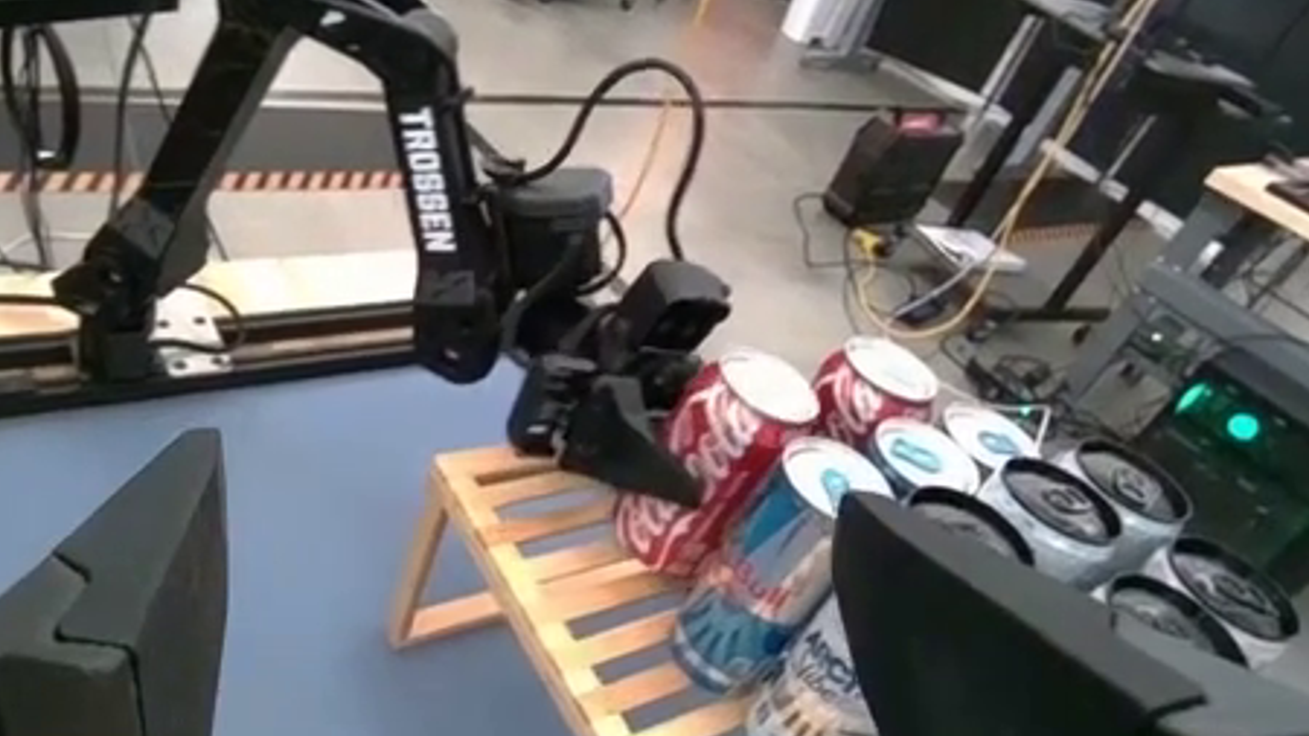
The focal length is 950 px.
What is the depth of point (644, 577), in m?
0.513
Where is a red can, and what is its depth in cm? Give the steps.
Pixel: (743, 414)
Endpoints: (634, 553), (785, 364)
Span in the image = sqrt((785 - 634)**2 + (553 - 364)**2) = 242 px
True span ~ 12.5 cm
Distance = focal length * true span / span in the image = 950 * 12.5 / 242 = 49.1 cm
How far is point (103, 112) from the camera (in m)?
2.650
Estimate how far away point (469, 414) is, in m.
0.870
